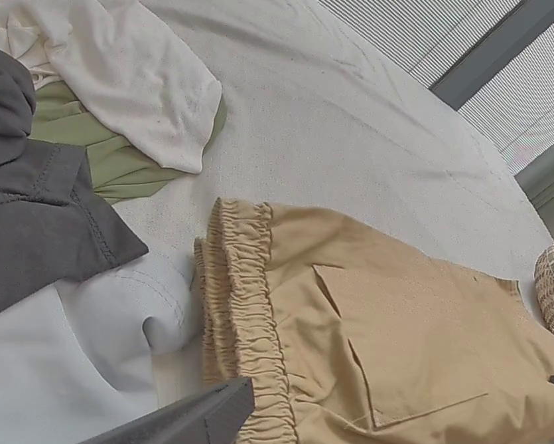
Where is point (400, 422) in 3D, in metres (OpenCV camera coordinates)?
(0.061, 0.113, 0.168)

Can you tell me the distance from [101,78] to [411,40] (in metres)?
1.277

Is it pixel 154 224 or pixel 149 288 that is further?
pixel 154 224

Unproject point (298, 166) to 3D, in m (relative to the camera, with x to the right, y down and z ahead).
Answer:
(0.021, -0.057, 0.359)

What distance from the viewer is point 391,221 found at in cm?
39.3

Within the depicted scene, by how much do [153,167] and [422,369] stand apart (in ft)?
0.749

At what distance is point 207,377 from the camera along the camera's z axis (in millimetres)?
177

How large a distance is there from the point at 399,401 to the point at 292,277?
9.6 cm

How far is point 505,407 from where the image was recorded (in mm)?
201

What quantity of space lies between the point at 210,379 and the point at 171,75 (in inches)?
9.04

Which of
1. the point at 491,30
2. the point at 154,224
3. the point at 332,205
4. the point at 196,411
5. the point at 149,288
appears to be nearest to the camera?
the point at 196,411

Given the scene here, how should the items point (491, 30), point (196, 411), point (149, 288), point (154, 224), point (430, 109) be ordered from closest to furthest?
point (196, 411), point (149, 288), point (154, 224), point (430, 109), point (491, 30)

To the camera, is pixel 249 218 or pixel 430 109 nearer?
pixel 249 218

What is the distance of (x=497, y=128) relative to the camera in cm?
138.9

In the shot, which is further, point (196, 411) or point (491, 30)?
point (491, 30)

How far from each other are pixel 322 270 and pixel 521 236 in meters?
0.736

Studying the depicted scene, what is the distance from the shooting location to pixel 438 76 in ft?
4.261

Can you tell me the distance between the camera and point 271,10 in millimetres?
616

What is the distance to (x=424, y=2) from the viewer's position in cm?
105.2

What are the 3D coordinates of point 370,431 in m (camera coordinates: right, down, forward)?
(0.042, 0.110, 0.160)

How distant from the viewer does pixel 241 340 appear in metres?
0.167

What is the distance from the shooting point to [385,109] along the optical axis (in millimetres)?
638

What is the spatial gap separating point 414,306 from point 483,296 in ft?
0.390
